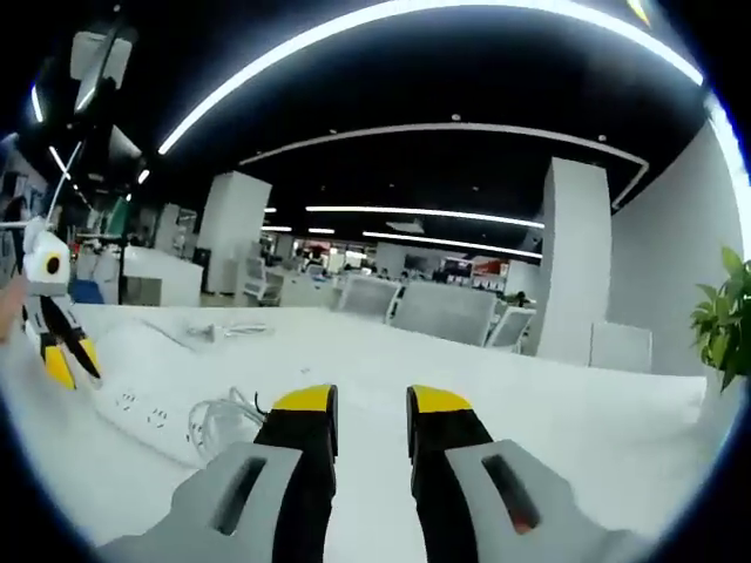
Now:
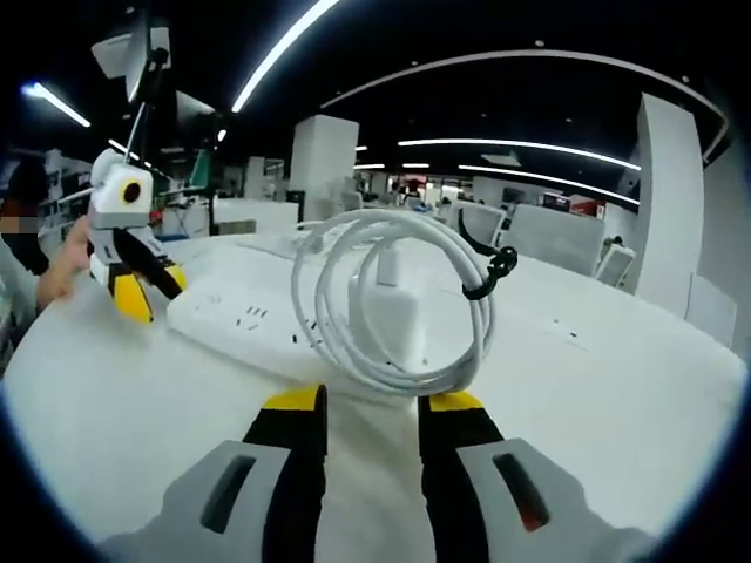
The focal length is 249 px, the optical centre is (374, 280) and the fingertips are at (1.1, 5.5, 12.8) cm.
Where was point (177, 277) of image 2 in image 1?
[91, 355]
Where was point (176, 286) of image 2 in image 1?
[91, 363]
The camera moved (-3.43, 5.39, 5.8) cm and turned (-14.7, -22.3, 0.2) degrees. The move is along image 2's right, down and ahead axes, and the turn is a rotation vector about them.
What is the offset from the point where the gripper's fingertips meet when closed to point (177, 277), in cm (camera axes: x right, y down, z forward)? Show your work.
In image 1: (91, 355)
Lens distortion: too large to triangulate
Depth by eye ≈ 18.7 cm
Right of the camera ≈ -19.3 cm
Down from the camera ≈ -0.3 cm
From the fingertips = (right, down, depth) − fingertips = (-19.3, -0.3, 18.7) − (1.1, 5.5, 12.8) = (-20.4, -5.8, 5.9) cm
Is that point where the fingertips would close? no
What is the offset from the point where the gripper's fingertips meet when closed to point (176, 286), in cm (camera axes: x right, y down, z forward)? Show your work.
In image 1: (91, 363)
Lens distortion: too large to triangulate
Depth by eye ≈ 18.4 cm
Right of the camera ≈ -19.2 cm
Down from the camera ≈ 0.6 cm
From the fingertips = (right, down, depth) − fingertips = (-19.2, 0.6, 18.4) − (1.1, 5.5, 12.8) = (-20.3, -4.9, 5.6) cm
Is that point where the fingertips would close? no
